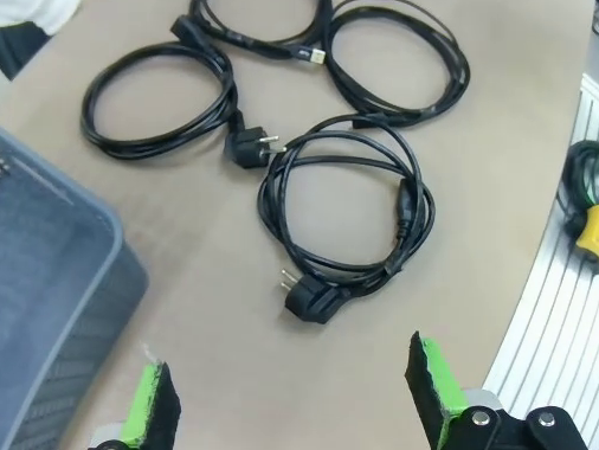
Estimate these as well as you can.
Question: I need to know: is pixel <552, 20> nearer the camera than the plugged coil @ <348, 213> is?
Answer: no

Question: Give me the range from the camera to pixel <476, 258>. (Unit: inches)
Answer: It's roughly 15.7 inches from the lens.

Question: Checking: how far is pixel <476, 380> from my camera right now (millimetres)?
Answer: Looks like 362 millimetres.

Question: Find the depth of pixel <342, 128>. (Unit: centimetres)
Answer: Approximately 42.6 centimetres.

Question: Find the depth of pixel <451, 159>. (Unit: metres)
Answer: It's about 0.429 metres away.

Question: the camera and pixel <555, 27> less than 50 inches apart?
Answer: yes

